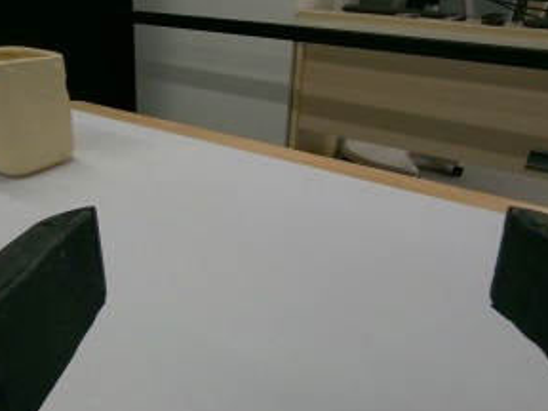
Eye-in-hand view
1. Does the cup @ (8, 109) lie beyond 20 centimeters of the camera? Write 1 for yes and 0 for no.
1
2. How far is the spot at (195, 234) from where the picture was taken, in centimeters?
Close to 32.2 centimeters.
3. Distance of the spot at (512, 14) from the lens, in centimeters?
Close to 161.3 centimeters.
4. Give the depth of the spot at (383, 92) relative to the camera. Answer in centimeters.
I'd estimate 142.4 centimeters.
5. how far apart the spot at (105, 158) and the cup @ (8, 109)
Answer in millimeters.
Around 110 millimeters, point to point.
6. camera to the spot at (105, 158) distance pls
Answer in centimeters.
44.8 centimeters, roughly.
